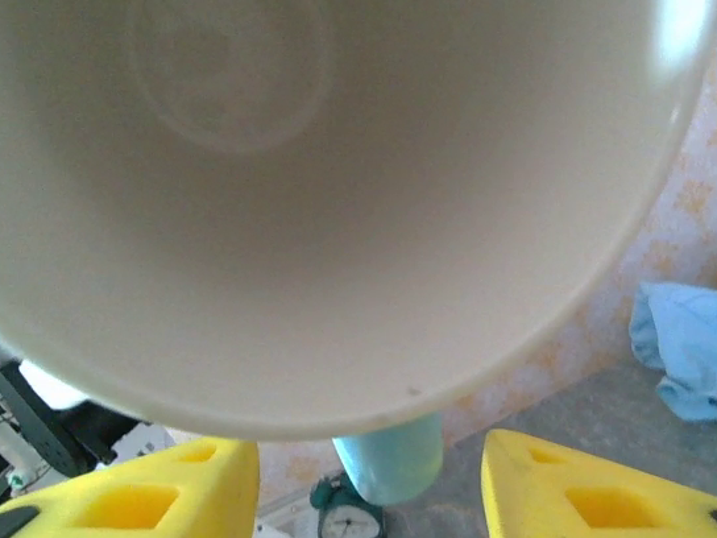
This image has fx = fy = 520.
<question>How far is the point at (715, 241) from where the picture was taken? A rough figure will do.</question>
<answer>75 cm</answer>
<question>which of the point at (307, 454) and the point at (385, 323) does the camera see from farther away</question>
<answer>the point at (307, 454)</answer>
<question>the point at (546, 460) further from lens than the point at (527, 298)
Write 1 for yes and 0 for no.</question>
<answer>1</answer>
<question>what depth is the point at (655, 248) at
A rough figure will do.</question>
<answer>75 cm</answer>
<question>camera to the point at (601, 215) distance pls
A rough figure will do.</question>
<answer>5 cm</answer>
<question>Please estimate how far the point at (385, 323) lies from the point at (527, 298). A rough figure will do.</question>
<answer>2 cm</answer>
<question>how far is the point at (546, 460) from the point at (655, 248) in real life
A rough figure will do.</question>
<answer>79 cm</answer>
